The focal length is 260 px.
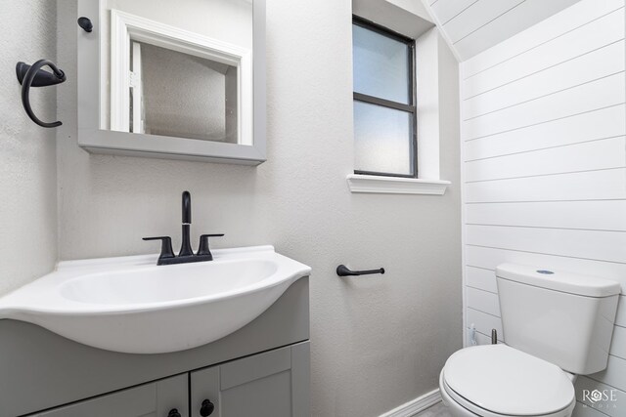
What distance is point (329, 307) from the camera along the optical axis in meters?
1.16

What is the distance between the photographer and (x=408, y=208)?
1.39m

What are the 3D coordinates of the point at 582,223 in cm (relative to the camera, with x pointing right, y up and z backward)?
(116, -6, -112)

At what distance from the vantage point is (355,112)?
146 centimetres

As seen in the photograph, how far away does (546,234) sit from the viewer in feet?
4.07

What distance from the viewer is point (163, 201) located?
0.89 meters

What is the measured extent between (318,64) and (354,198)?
0.62 meters

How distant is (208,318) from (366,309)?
900mm

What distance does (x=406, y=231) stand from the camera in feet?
4.53

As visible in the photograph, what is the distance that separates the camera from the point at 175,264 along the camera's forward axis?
0.81m

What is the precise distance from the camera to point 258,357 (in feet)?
2.15

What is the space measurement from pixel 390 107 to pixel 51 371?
1714 millimetres

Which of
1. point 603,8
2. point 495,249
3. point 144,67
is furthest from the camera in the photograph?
point 495,249

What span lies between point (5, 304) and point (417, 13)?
195 centimetres

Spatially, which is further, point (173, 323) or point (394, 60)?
point (394, 60)

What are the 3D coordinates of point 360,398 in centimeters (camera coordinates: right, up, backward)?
(22, -90, -123)

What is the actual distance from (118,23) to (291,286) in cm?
94

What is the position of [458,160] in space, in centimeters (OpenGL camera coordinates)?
(89, 29, -160)

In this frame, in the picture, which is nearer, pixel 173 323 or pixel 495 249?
pixel 173 323

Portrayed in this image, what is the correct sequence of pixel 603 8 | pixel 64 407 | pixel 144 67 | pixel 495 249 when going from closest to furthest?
1. pixel 64 407
2. pixel 144 67
3. pixel 603 8
4. pixel 495 249

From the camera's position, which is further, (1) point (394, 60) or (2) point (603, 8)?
(1) point (394, 60)

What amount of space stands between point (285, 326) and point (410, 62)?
68.3 inches

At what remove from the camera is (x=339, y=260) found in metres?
1.19
